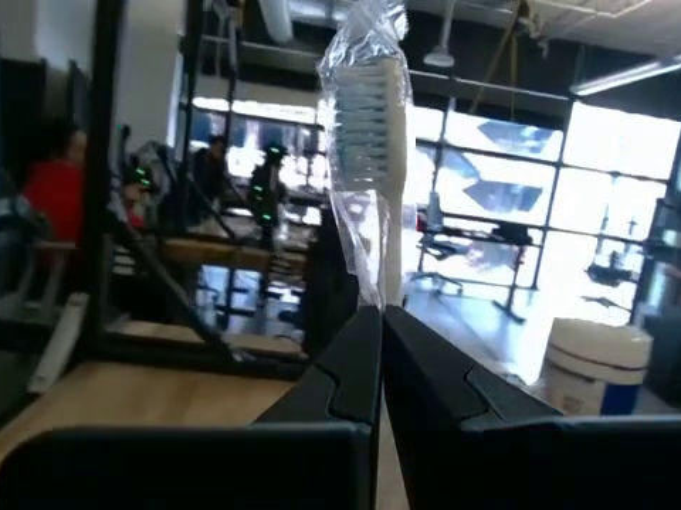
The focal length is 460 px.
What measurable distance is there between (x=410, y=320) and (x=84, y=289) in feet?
2.413

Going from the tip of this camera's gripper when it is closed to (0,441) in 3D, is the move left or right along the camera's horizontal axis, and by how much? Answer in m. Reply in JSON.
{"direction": "left", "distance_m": 0.387}

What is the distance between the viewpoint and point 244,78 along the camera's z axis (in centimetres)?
451.3

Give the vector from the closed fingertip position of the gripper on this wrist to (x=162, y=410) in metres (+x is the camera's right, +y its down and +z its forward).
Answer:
(-0.249, 0.190, 0.509)

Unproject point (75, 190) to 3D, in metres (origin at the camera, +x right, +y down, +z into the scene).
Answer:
(-1.157, -0.283, 2.019)

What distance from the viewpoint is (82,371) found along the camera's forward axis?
681 mm

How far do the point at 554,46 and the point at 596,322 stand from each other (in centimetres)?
472.6

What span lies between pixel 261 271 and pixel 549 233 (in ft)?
11.825

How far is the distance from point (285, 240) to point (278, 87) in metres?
3.061

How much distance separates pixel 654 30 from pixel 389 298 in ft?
16.372

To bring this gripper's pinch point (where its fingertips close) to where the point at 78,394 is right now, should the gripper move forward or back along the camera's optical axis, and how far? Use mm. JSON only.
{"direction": "forward", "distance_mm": 512}

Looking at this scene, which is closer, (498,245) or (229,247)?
(229,247)

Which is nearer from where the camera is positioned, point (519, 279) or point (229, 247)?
point (229, 247)

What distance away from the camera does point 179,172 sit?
1992 millimetres

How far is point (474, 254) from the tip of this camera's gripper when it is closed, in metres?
4.666

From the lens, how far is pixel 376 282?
0.113 metres

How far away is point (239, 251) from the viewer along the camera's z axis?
1740 mm

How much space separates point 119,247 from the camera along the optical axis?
2.351ft

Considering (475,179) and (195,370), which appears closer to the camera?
(195,370)

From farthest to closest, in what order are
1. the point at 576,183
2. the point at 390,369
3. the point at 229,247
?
the point at 576,183 > the point at 229,247 > the point at 390,369

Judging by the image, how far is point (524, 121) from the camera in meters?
4.503

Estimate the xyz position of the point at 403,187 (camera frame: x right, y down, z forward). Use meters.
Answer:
(0.015, -0.016, 0.110)

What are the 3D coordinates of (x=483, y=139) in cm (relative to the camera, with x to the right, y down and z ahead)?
(143.1, -115.8, 458.3)

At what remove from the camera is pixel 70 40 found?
3.372 m

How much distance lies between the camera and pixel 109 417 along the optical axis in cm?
58.8

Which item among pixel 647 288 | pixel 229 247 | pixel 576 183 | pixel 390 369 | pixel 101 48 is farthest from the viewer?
pixel 576 183

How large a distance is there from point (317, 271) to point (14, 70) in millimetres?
3464
